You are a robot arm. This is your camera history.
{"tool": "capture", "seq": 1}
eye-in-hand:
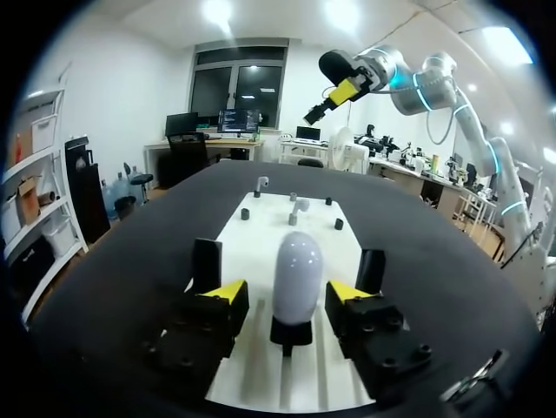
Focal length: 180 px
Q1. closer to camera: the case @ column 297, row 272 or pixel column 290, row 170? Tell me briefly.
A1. The case @ column 297, row 272, it seems.

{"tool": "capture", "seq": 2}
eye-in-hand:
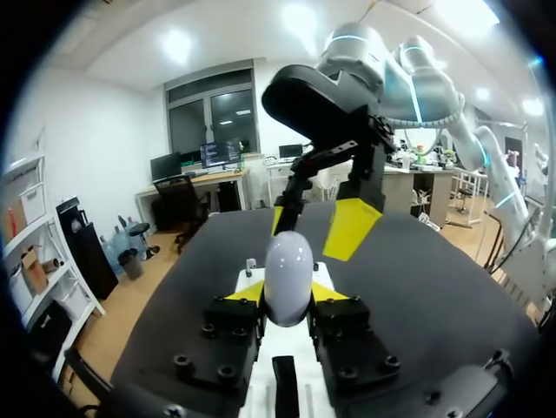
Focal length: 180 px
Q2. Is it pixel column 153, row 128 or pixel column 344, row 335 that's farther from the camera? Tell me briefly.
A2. Pixel column 153, row 128 lies farther out.

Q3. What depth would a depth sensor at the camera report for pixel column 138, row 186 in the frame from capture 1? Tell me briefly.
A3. It's roughly 1694 mm from the lens.

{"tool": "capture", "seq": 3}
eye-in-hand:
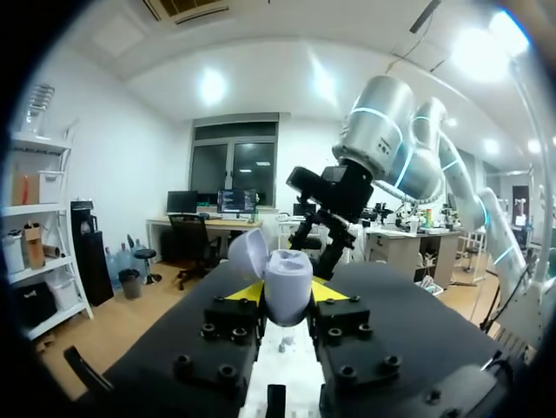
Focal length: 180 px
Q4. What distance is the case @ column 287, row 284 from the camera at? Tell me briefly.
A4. About 86 mm from the camera.

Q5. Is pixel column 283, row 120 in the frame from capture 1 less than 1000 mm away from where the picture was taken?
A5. no

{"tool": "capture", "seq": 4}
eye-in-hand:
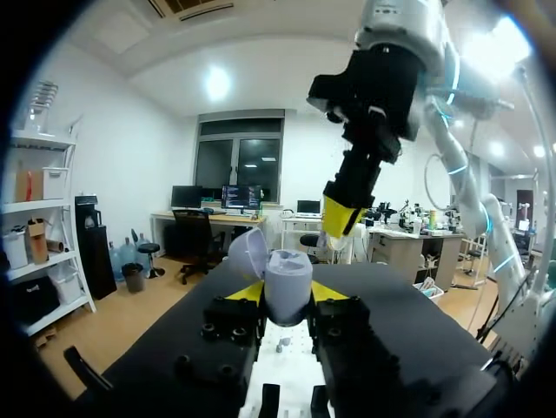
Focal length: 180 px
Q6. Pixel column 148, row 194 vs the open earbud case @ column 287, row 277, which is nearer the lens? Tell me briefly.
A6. the open earbud case @ column 287, row 277

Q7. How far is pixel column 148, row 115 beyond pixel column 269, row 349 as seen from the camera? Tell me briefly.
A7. 1535 mm, approximately.

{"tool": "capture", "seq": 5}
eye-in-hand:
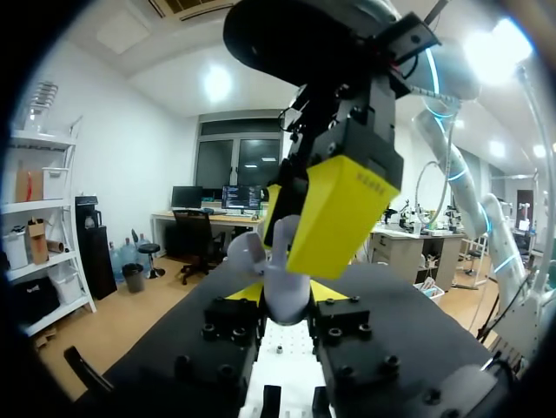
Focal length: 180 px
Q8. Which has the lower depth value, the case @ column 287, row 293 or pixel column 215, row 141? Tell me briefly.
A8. The closer one is the case @ column 287, row 293.

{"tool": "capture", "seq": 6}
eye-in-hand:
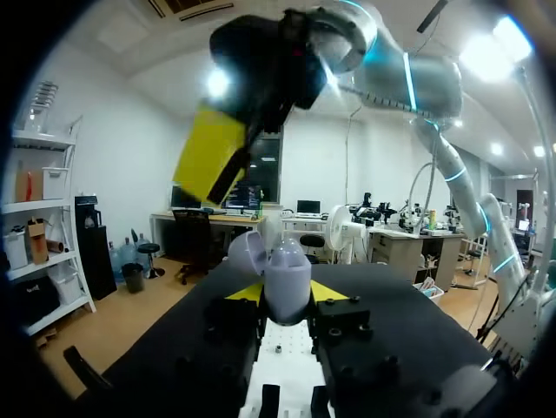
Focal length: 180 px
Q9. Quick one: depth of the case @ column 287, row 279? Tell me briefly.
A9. 80 mm.

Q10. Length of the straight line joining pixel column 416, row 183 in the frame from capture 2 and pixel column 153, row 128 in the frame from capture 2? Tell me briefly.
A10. approx 3850 mm

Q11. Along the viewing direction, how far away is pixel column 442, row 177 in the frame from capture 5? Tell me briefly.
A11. I'd estimate 2509 mm.

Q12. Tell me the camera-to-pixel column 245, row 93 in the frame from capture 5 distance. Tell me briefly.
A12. It's 2165 mm away.

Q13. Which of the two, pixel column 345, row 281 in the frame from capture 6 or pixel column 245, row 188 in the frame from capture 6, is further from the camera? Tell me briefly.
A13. Looks like pixel column 245, row 188 in the frame from capture 6.

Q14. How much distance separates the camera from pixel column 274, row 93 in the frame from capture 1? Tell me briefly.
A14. The camera is 2422 mm from pixel column 274, row 93 in the frame from capture 1.

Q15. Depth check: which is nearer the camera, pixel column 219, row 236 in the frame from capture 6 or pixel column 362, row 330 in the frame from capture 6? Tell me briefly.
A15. Pixel column 362, row 330 in the frame from capture 6, by the look of it.

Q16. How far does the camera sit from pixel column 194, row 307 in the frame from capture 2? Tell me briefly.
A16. About 247 mm from the camera.

